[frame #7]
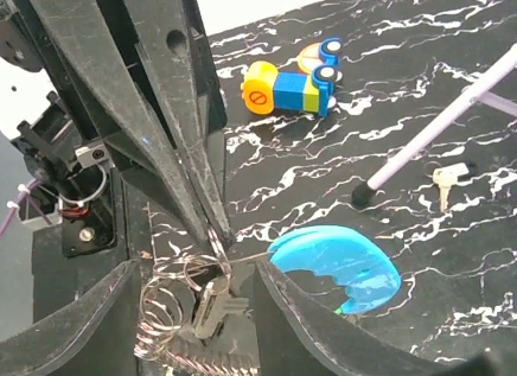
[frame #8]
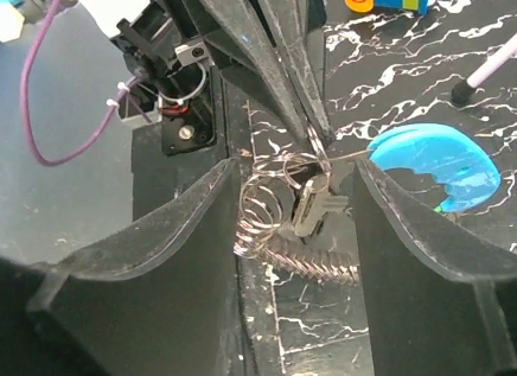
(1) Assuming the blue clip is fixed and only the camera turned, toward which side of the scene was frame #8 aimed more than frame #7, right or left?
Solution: left
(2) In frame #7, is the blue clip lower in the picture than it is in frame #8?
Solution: yes
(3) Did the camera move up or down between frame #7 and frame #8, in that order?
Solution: down
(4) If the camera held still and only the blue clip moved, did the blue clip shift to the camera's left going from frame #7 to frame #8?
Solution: no
